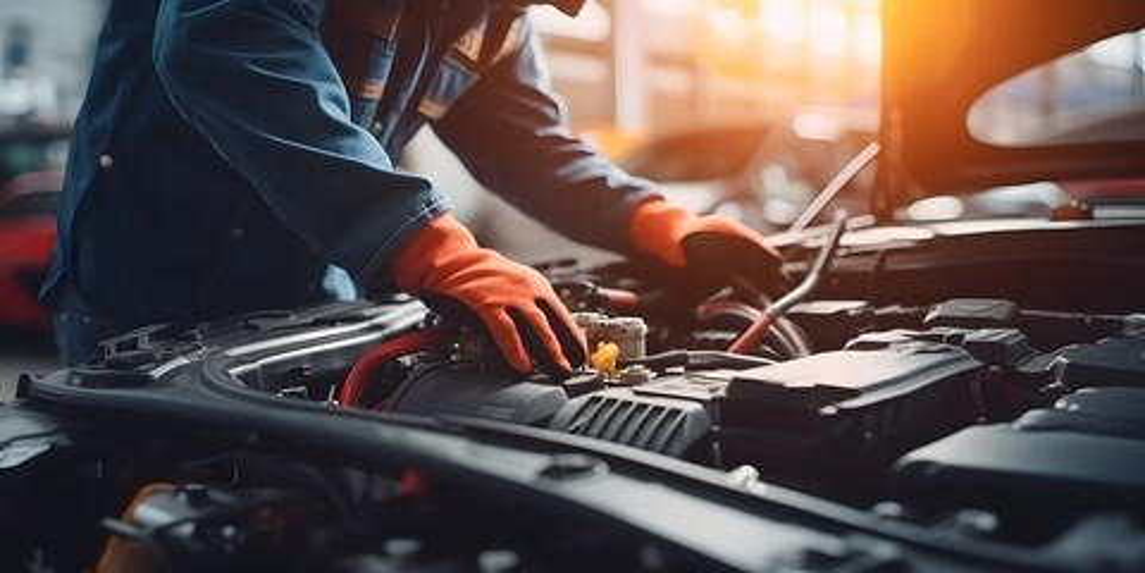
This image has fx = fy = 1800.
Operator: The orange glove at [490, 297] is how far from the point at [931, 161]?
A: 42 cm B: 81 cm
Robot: B
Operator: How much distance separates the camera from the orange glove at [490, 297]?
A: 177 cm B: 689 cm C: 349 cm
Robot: A
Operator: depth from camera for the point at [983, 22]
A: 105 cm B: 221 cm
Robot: B
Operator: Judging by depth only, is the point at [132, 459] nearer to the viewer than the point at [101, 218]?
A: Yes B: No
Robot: A
